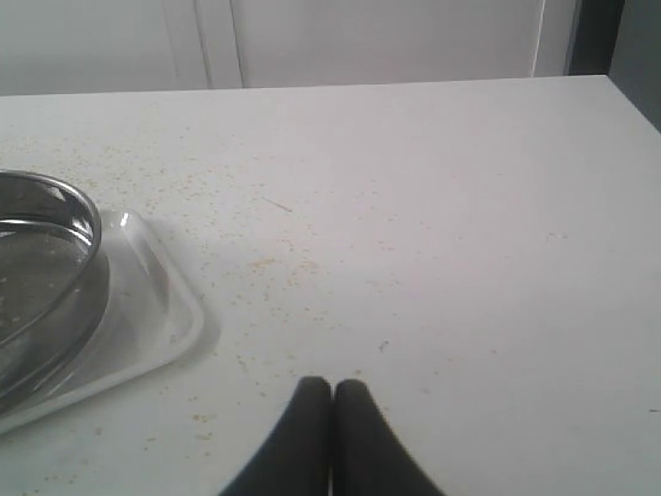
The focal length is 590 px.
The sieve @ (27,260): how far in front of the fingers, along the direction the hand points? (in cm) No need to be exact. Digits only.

30

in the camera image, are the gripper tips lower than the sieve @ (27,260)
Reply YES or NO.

YES

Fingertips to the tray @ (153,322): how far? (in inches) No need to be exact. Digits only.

11

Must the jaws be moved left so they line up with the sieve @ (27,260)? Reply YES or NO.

YES

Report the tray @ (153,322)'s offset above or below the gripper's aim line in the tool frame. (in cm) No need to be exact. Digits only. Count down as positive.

9

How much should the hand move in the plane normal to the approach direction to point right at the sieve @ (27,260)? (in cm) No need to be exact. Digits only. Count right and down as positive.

[-21, 7]

